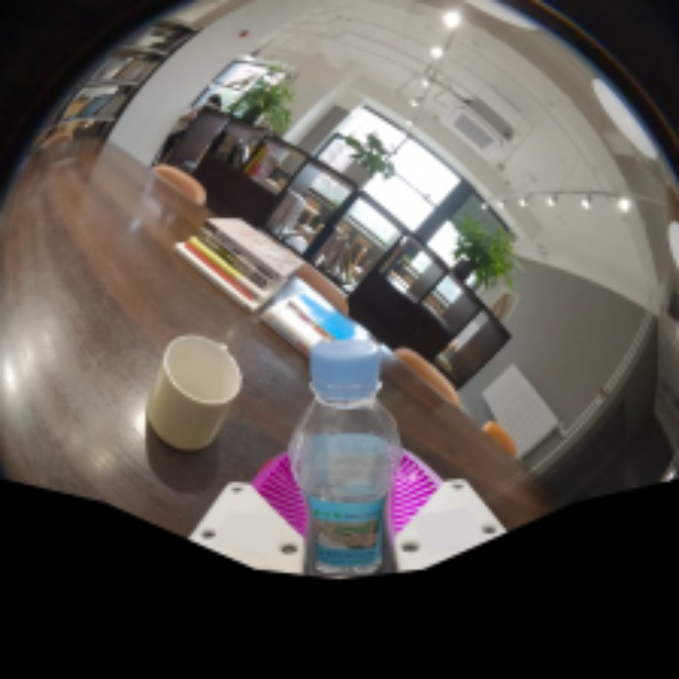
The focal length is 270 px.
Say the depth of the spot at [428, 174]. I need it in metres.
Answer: 4.96 m
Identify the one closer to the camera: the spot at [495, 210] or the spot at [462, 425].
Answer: the spot at [462, 425]
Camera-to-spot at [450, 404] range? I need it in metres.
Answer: 0.94 m
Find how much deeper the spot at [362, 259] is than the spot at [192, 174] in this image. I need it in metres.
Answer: 3.97 m
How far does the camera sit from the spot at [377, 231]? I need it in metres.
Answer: 5.23 m
